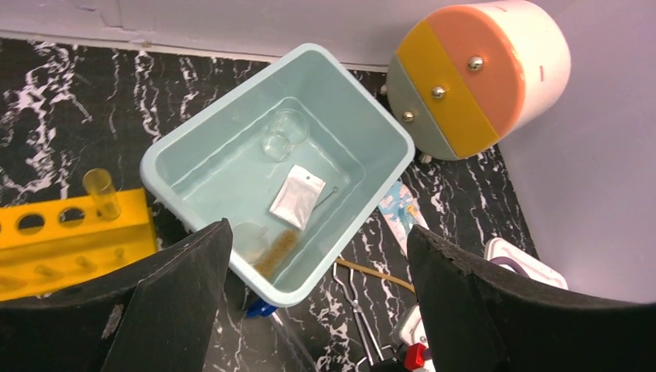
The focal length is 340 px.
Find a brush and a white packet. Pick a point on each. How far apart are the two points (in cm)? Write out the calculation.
Brush: at (283, 246), depth: about 48.1 cm
White packet: at (295, 201), depth: about 51.2 cm
Offset in the image plane: about 6.4 cm
Depth offset = 51.2 - 48.1 = 3.1 cm
Total distance = sqrt(offset in the image plane^2 + depth offset^2) = sqrt(6.4^2 + 3.1^2) = 7.1 cm
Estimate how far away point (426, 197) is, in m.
0.634
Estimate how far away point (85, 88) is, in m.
0.453
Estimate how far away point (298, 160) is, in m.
0.545
